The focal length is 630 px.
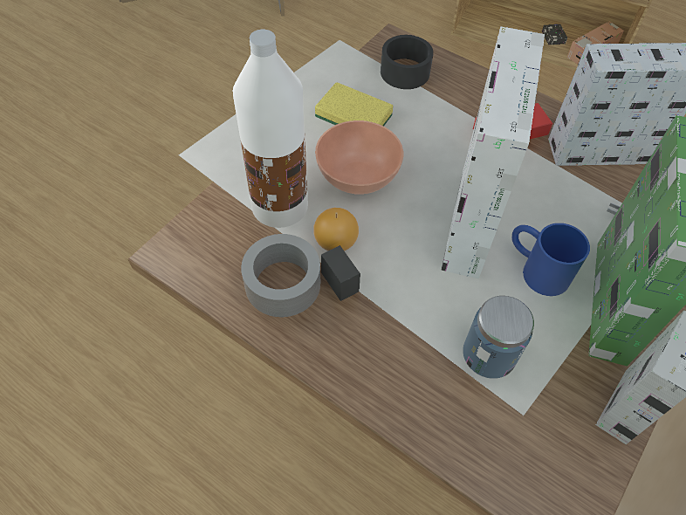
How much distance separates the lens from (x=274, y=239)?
897mm

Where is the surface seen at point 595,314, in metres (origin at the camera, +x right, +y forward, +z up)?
(0.348, 0.872, -0.079)

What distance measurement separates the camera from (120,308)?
1.77m

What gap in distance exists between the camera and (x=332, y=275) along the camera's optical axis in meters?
0.88

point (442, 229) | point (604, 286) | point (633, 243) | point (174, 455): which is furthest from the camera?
point (174, 455)

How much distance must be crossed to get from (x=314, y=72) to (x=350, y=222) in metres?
0.40

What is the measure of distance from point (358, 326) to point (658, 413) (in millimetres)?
380

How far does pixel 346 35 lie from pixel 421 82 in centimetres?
142.9

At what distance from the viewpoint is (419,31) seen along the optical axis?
247.5 cm

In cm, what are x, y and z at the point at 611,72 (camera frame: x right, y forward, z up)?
(37.6, 88.8, 25.9)

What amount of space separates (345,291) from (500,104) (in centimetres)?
32.6

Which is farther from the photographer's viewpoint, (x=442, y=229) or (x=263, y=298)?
(x=442, y=229)

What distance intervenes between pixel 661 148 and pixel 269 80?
47.9 centimetres

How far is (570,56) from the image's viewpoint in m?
2.38

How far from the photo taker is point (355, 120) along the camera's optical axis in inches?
41.92

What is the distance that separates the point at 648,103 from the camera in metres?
0.94

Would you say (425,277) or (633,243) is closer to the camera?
(633,243)

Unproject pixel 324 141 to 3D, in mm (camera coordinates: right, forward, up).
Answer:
(-30, 1007, 184)

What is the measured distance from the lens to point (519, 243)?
36.31 inches

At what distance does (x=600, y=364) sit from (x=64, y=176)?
1.76m

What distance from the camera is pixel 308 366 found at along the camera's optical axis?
0.84 meters

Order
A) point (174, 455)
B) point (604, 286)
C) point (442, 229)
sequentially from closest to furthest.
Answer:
point (604, 286) → point (442, 229) → point (174, 455)

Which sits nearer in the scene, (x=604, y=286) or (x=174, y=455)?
(x=604, y=286)
